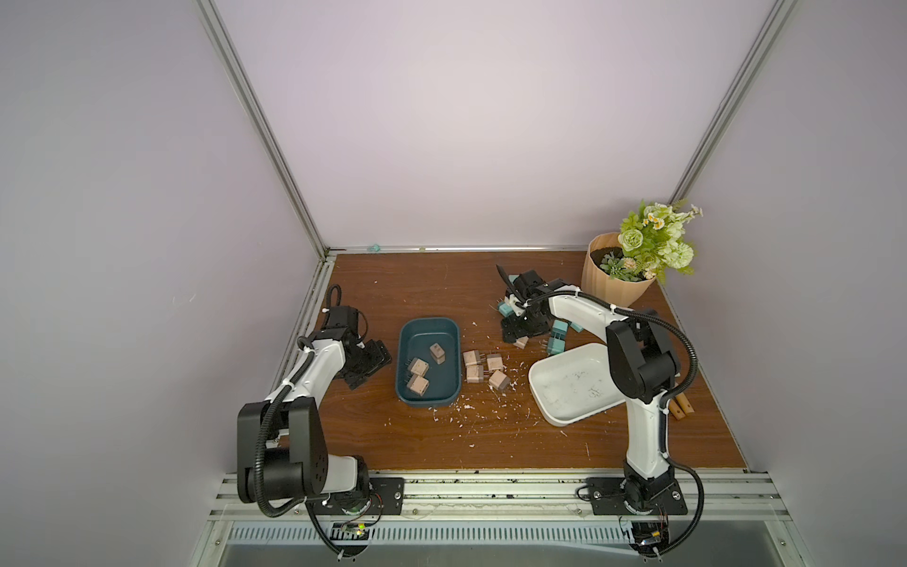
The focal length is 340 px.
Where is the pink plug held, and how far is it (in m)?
(418, 365), 0.916 m
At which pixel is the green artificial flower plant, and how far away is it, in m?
(650, 239), 0.871 m
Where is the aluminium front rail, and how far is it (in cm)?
(730, 497), 75.7 cm
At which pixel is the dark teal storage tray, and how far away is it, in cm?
(417, 336), 99.5 cm
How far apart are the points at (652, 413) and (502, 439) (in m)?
0.37
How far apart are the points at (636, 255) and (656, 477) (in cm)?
49.8
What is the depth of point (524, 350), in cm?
97.8
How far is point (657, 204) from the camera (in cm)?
88.1
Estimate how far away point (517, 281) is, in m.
0.85
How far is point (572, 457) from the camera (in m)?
0.80
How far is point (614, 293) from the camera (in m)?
0.94
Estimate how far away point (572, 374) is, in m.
0.93
